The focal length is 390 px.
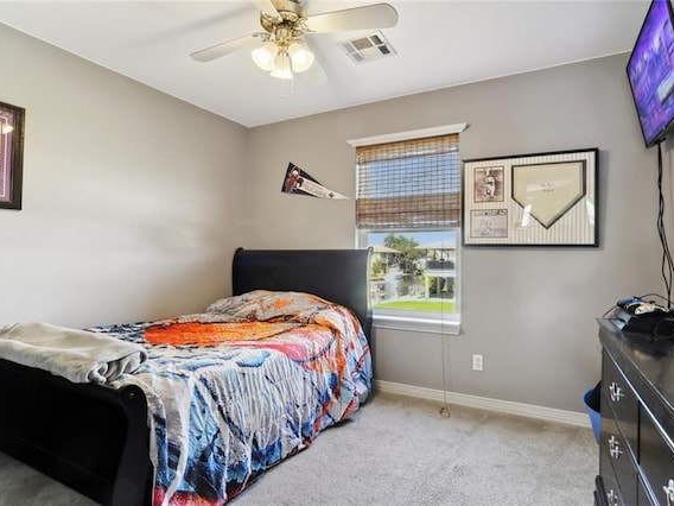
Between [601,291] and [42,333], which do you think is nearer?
[42,333]

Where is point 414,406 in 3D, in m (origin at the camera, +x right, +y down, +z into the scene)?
(0.61, 1.20, 2.98)

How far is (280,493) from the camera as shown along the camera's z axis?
6.30 feet

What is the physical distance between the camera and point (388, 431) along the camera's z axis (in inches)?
101

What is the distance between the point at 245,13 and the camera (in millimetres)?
2211

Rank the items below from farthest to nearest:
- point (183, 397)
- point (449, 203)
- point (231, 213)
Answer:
point (231, 213), point (449, 203), point (183, 397)

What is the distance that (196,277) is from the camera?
3634 millimetres

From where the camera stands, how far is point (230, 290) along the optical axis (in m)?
4.02

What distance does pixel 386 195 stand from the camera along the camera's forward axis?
340cm

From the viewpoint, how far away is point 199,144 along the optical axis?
365 centimetres

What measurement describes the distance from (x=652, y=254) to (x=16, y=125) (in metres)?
4.06

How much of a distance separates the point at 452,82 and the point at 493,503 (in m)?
2.81

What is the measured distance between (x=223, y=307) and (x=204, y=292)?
0.41 metres

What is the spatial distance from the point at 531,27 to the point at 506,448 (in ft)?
8.34

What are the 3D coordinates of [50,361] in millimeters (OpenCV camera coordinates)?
(-1201, 456, 1648)

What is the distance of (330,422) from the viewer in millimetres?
2599

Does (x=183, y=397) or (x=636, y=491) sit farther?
(x=183, y=397)

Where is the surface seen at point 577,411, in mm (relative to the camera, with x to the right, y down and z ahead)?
(1661, 1095, 2623)

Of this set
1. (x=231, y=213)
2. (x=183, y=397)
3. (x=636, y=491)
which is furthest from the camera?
(x=231, y=213)

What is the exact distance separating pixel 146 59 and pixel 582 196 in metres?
3.18

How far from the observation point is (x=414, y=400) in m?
3.11

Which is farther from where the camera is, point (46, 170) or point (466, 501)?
point (46, 170)

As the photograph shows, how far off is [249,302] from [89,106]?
73.8 inches
